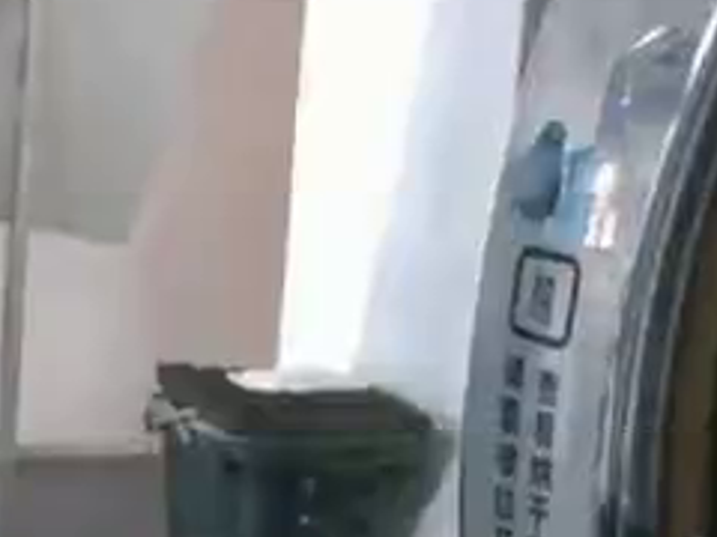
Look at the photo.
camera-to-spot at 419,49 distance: 1.75 m
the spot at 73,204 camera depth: 1.45 m
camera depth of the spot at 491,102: 1.58 m
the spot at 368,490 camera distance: 1.46 m
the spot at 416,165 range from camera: 1.72 m
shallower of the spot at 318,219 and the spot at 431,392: The spot at 431,392
